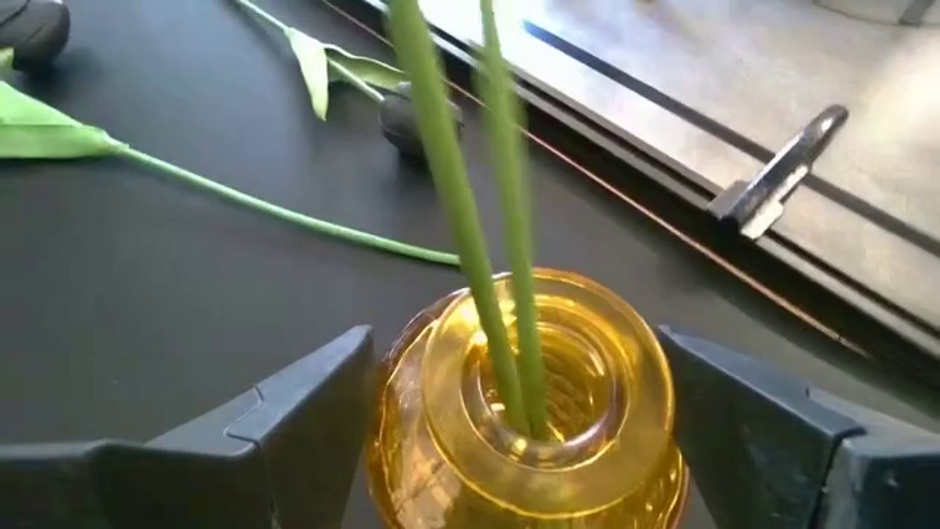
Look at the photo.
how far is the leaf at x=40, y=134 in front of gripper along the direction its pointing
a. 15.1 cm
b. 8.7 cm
a.
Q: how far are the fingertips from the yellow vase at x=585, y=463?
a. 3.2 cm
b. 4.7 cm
a.
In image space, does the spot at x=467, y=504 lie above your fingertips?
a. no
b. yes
a.
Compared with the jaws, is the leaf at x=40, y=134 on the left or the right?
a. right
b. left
b.
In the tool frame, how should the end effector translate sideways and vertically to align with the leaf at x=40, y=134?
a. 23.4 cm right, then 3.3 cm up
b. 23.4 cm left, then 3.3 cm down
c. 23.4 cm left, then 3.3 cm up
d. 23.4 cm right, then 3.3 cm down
c.
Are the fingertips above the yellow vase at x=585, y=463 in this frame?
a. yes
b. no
a.
